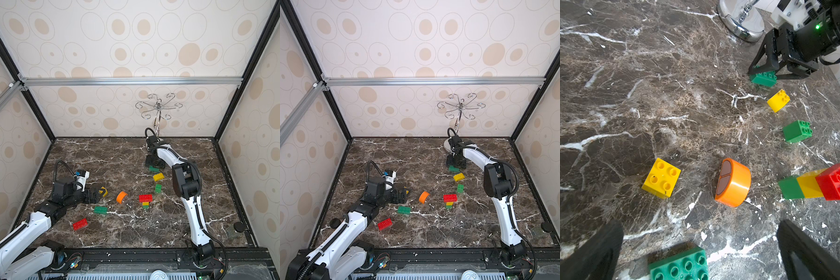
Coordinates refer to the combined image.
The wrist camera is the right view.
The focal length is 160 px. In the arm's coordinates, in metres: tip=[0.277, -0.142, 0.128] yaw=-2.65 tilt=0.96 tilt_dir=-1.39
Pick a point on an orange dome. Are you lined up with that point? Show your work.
Orange dome: at (734, 185)
Spot straight below the gripper: (661, 222)
Offset right in the image ≈ 0.087 m
Offset up in the image ≈ 0.042 m
Image right, in the arm's axes = (cos(yaw), sin(yaw)) = (cos(-2.65), sin(-2.65)) = (-0.882, -0.472)
Image up, in the arm's axes = (-sin(yaw), cos(yaw)) = (0.472, -0.882)
Move = offset right × image right + offset up × image up = 0.087 × (-0.882, -0.472) + 0.042 × (0.472, -0.882) = (-0.057, -0.078) m
Goal = tip + move = (0.277, -0.142) + (-0.057, -0.078) = (0.220, -0.220) m
Distance to move = √((-0.057)² + (-0.078)²) = 0.097 m
Lined up (within 0.02 m)? 0.097 ≥ 0.02, so no
